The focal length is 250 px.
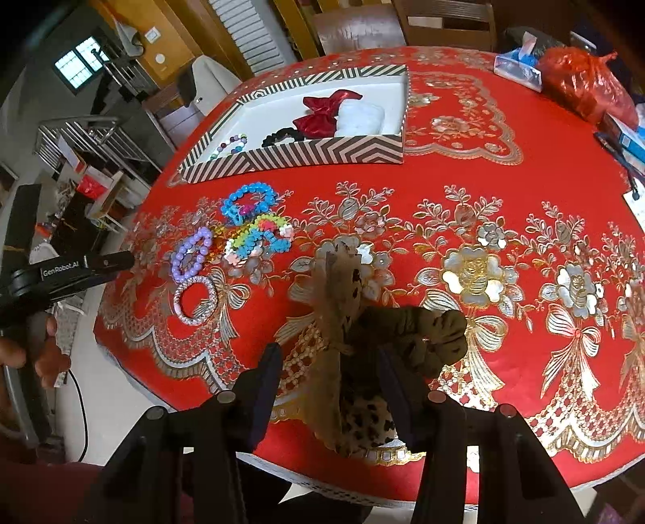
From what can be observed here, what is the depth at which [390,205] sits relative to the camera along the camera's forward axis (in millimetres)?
205

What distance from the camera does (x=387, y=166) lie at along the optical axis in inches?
8.84

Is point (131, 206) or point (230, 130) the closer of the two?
point (230, 130)

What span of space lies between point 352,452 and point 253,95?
0.56 meters

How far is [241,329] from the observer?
203 millimetres

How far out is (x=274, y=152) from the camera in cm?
24.3

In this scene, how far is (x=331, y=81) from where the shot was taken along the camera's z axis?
1.044ft

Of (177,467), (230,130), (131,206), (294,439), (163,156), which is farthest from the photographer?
(131,206)

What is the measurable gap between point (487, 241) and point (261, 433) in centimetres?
19.7

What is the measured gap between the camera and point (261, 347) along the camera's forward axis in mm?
191

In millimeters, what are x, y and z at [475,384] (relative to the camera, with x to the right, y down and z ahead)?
(99, 64, 133)

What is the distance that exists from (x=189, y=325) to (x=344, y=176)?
219 millimetres

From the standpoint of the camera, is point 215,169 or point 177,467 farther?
point 215,169

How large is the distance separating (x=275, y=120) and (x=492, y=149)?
0.32 m

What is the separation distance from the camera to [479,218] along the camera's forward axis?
0.571 feet

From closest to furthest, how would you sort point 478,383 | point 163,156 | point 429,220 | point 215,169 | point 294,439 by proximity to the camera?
point 478,383, point 294,439, point 429,220, point 215,169, point 163,156

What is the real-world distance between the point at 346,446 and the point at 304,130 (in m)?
0.33

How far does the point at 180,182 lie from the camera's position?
14.29 inches

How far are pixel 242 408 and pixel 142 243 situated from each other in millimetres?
391

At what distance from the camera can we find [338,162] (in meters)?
0.24

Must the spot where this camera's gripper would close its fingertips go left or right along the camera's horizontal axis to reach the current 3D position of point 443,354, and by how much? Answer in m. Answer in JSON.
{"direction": "right", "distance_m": 0.068}

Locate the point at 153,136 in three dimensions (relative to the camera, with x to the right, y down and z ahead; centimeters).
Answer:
(-173.9, -151.8, 172.3)

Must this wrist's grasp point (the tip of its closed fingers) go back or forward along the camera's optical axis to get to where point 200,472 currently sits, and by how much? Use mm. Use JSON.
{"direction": "back", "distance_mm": 84}

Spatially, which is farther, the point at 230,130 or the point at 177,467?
the point at 230,130

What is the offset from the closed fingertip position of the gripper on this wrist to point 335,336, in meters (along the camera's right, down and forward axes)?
(0.005, -0.006, 0.018)

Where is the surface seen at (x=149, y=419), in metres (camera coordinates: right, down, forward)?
(-0.062, 0.047, 0.062)

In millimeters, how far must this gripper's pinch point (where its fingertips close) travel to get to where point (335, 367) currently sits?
15
